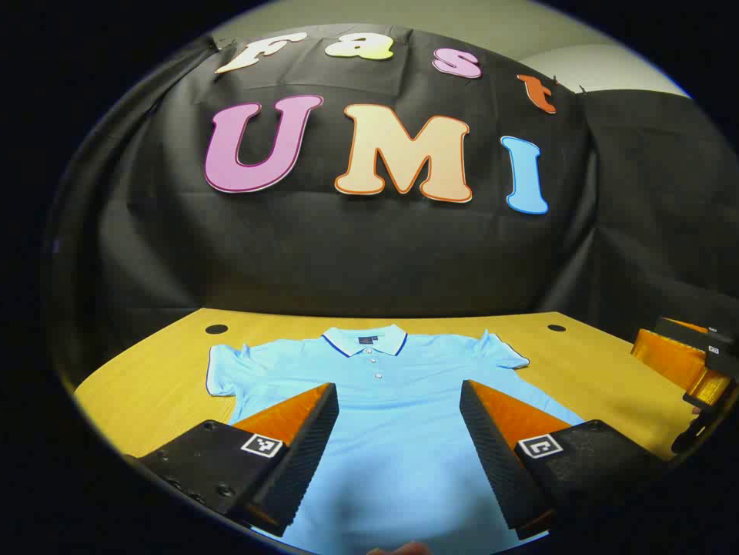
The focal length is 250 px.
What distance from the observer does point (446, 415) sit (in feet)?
0.80

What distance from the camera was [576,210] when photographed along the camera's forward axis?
56.3 centimetres

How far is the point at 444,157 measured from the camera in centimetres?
54.3

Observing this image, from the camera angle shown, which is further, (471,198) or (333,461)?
(471,198)

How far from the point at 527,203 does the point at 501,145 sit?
211 mm

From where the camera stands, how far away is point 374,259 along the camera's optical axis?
58.5 centimetres

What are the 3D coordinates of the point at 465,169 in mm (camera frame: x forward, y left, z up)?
(552, -240, 322)

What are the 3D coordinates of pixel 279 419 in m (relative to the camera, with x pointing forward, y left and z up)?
(0.094, 0.046, -0.075)

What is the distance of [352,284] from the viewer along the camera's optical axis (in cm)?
59.6

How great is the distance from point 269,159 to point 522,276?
0.76 m

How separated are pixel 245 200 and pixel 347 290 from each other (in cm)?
36.6

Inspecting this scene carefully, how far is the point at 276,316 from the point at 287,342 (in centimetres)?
16.5

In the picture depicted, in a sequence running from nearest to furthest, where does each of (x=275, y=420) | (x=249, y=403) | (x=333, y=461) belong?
(x=275, y=420)
(x=333, y=461)
(x=249, y=403)

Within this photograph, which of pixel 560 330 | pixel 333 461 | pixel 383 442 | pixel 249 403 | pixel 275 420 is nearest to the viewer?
pixel 275 420

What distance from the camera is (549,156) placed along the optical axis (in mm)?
540

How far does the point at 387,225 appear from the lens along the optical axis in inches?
22.50

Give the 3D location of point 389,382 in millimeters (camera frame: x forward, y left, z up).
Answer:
(334, -25, -176)

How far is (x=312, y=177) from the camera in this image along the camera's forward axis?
1.754 feet

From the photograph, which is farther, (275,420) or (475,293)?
(475,293)

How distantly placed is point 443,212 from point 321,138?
37.5 centimetres

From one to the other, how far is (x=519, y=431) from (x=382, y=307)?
54.3cm

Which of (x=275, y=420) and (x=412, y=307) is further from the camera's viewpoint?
(x=412, y=307)

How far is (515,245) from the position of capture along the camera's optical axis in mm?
587
